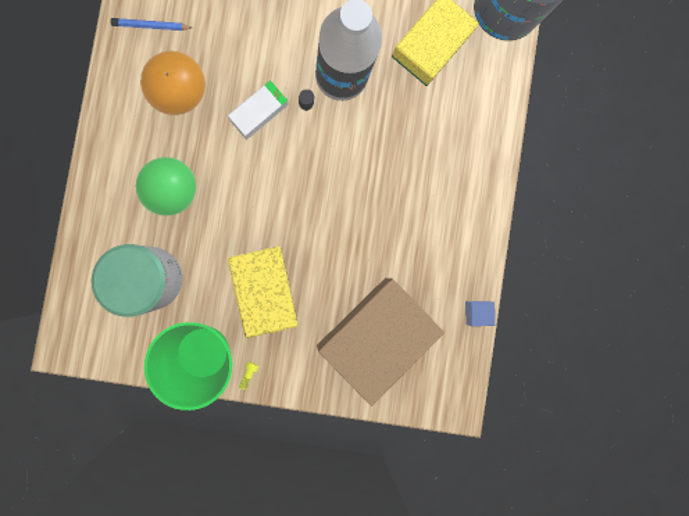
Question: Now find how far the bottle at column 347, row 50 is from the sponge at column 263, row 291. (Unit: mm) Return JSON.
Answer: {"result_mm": 281}

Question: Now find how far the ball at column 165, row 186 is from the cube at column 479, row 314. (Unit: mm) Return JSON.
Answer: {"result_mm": 384}

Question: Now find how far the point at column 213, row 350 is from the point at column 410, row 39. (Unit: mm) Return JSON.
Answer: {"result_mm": 431}

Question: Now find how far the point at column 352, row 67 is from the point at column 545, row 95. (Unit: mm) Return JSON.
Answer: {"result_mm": 1010}

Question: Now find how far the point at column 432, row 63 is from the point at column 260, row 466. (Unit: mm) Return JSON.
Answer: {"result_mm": 850}

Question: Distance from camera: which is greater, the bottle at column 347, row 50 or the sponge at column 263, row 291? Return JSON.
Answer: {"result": "sponge"}

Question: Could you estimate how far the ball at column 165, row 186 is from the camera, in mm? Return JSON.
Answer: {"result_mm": 710}

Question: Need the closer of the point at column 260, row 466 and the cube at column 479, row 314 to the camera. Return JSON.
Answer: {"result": "cube at column 479, row 314"}

